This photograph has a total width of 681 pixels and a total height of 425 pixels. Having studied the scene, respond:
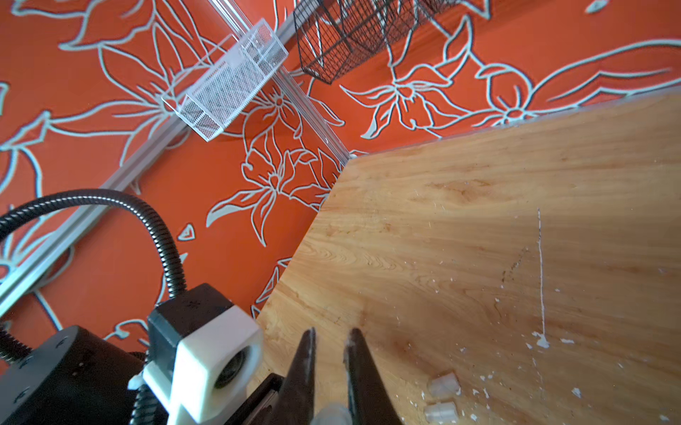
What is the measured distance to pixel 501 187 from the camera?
40.6 cm

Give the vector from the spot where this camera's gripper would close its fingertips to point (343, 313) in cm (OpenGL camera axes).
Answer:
(2.2, -14.6, -36.9)

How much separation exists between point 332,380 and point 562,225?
1.311 ft

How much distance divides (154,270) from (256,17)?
2.073 feet

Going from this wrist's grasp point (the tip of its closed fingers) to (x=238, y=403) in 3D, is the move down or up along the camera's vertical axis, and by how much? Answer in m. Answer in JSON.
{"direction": "down", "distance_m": 0.064}

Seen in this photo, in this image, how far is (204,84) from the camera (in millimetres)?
456

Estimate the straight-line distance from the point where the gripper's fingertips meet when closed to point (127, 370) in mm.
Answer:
173

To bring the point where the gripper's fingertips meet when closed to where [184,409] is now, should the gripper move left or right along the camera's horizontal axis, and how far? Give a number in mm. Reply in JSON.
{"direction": "left", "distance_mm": 63}

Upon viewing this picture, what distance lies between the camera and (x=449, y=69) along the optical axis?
1.591ft

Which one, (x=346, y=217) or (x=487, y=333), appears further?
(x=346, y=217)

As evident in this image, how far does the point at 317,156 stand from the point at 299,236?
0.852 ft

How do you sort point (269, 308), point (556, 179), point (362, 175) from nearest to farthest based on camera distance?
point (556, 179), point (269, 308), point (362, 175)

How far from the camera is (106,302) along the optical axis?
0.487m

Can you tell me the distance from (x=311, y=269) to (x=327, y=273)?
62 millimetres

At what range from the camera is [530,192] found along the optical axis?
37.0cm

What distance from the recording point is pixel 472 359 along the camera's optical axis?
29.4 cm

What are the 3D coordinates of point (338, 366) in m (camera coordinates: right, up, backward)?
(0.010, -0.255, -0.403)

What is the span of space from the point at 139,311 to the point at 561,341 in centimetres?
72.2

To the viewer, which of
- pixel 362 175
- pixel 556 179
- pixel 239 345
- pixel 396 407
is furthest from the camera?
pixel 362 175

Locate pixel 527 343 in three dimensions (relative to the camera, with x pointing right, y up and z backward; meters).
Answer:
(0.222, -0.147, -0.271)

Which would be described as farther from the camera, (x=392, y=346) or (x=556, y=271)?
(x=392, y=346)

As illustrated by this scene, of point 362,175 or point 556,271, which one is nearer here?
point 556,271

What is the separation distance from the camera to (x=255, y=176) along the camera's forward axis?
0.682m

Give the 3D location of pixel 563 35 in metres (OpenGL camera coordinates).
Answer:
(0.356, 0.244, -0.366)

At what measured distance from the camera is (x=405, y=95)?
22.81 inches

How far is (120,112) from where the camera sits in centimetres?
50.1

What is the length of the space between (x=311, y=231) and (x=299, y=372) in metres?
0.655
